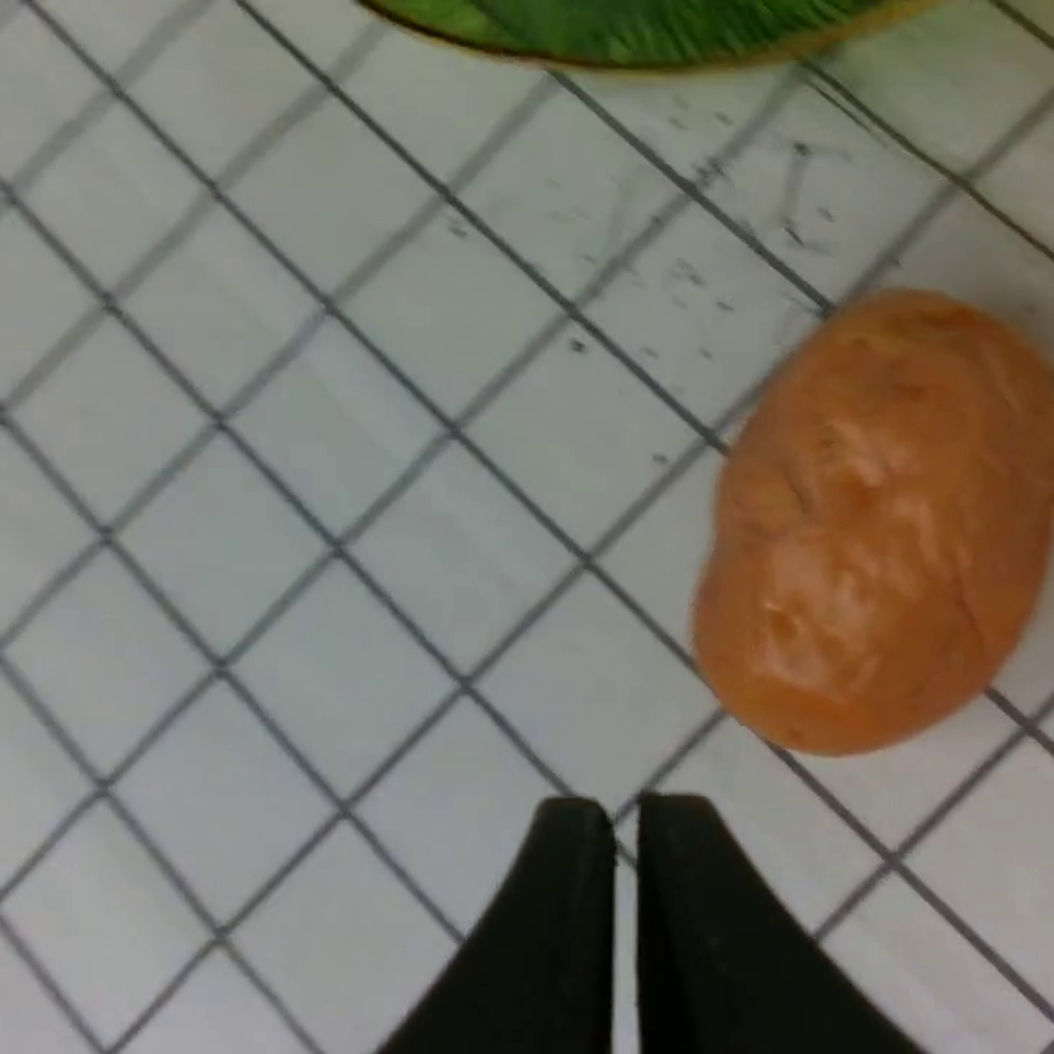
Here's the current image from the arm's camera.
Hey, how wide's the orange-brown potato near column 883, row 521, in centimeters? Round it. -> Approximately 6cm.
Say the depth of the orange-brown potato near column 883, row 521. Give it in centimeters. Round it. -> Approximately 24cm.
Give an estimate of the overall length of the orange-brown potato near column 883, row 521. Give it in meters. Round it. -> Approximately 0.09m.
